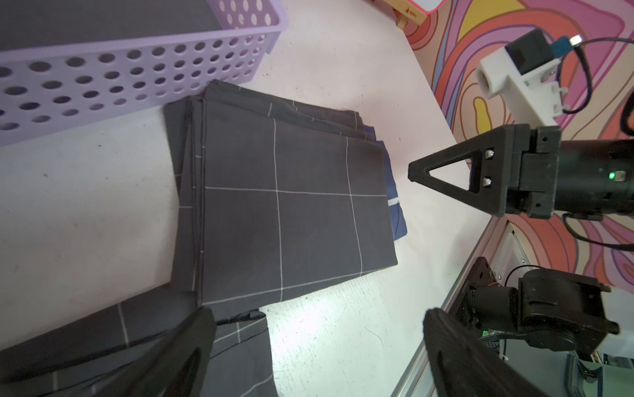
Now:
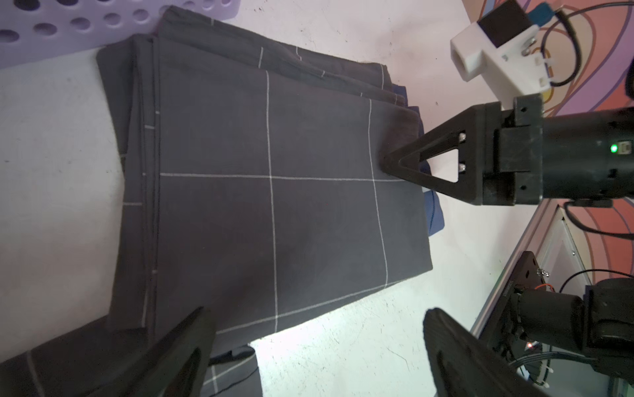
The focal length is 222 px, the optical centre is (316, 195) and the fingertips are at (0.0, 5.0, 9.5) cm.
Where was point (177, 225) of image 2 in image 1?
[215, 221]
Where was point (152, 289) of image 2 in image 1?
[200, 263]
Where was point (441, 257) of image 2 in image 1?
[406, 258]
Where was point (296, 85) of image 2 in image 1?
[294, 128]
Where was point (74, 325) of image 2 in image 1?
[148, 288]
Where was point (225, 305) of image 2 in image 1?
[246, 278]
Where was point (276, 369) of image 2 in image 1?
[279, 335]
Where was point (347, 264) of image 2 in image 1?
[332, 255]
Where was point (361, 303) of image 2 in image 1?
[343, 289]
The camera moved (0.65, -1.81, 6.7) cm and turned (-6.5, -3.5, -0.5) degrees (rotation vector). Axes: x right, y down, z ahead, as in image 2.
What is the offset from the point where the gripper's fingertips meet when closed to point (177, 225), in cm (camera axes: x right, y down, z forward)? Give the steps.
Match in image 1: (215, 221)
Lens distortion: small
Corrected for the turn = (215, 221) rotated by (6.5, 3.5, 0.5) degrees = (231, 195)
Parallax in x = 231 − 177 = 54 px
Pixels from centre = 231 − 316 = -85 px
Depth = (focal length × move right − pixels from centre × move ahead) / parallax = (222 × 0.65 − (-85) × 6.7) / 54 = (144.3 − (-569.5)) / 54 = 713.8 / 54 = 13.2 cm
Right of the camera ≈ -8.3 cm
Down from the camera ≈ 1.6 cm
From the fingertips = (right, down, depth) − fingertips = (-8.3, 1.6, 13.2) − (0.0, 5.0, 9.5) = (-8.3, -3.4, 3.7) cm
Between the fingers? no
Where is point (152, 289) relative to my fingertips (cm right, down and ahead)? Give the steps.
Match in image 1: (200, 263)
Lens distortion: small
Corrected for the turn = (200, 263) rotated by (6.5, 3.5, 0.5) degrees = (219, 234)
Parallax in x = 219 − 152 = 67 px
Pixels from centre = 219 − 316 = -97 px
Depth = (focal length × move right − pixels from centre × move ahead) / parallax = (222 × 0.65 − (-97) × 6.7) / 67 = (144.3 − (-649.9)) / 67 = 794.2 / 67 = 11.9 cm
Right of the camera ≈ -8.8 cm
Down from the camera ≈ 4.7 cm
From the fingertips = (right, down, depth) − fingertips = (-8.8, 4.7, 11.9) − (0.0, 5.0, 9.5) = (-8.8, -0.3, 2.4) cm
Between the fingers? no
